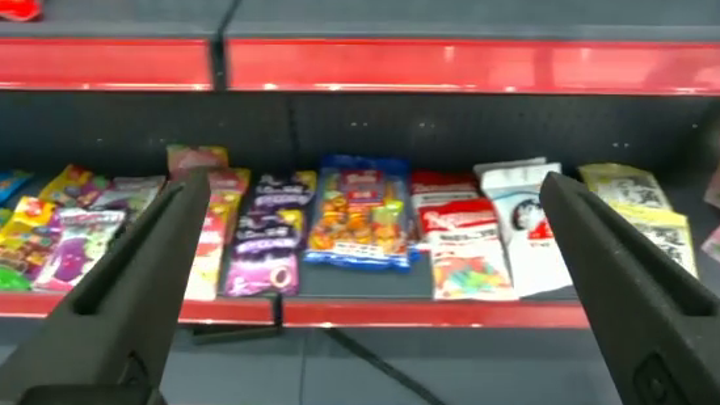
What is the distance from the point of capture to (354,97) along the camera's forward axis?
728mm

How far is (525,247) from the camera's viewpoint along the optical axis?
67.4 centimetres

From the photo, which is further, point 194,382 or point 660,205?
point 194,382

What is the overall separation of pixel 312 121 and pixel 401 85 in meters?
0.42

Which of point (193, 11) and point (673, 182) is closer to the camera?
point (193, 11)

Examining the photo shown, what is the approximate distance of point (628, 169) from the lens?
32.54 inches

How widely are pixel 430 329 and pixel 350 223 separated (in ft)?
1.49

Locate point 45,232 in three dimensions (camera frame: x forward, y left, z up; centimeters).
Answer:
(71.3, 53.5, -5.1)

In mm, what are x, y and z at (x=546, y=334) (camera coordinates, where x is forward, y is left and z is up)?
(1023, -438, -312)

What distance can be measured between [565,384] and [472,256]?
0.51m

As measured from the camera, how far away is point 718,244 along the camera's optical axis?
0.71 meters

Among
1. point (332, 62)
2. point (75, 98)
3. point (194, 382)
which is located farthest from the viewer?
point (194, 382)

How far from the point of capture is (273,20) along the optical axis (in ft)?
1.18

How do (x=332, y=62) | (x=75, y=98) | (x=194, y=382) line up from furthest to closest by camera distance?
(x=194, y=382), (x=75, y=98), (x=332, y=62)

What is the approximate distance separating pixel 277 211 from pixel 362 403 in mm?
472

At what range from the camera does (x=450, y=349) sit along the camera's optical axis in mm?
994

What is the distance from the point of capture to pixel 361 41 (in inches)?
13.41

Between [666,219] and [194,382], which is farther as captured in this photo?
[194,382]

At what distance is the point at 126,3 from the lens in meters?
0.39

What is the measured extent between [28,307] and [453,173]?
0.75 meters

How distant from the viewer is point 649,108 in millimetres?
756

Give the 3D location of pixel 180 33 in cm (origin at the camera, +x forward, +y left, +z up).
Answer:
(34.4, 14.5, 13.7)

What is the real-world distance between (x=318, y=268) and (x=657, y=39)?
0.49m
